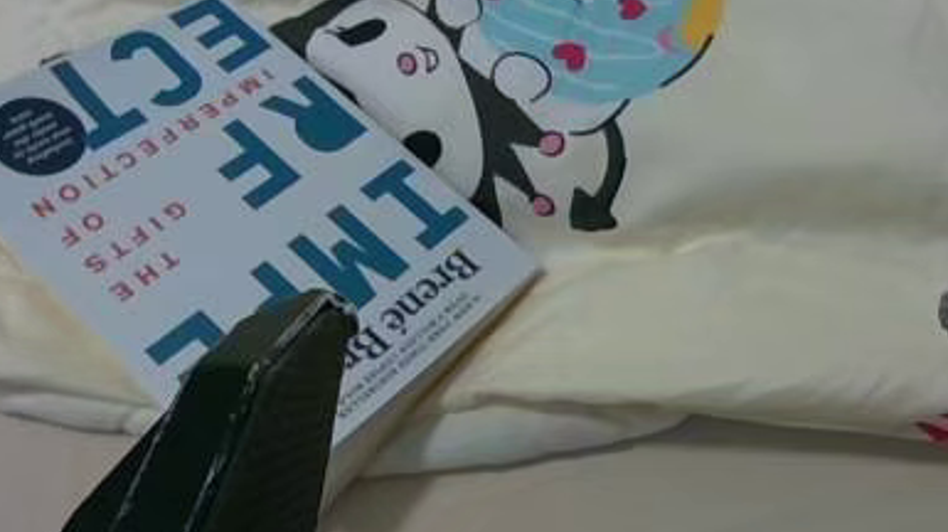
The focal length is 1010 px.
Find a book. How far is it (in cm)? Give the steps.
Position in the image: (176, 173)
Edge pixels: (98, 334), (331, 87)
Apparent span = √((331 − 98)² + (334 − 87)²) = 340 px
True span ≈ 13.6 cm
Depth = focal length × true span ÷ apparent span = 1010 × 13.6 ÷ 340 = 40.4 cm
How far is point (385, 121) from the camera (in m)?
0.421
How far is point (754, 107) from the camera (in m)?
0.380
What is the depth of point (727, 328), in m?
0.365
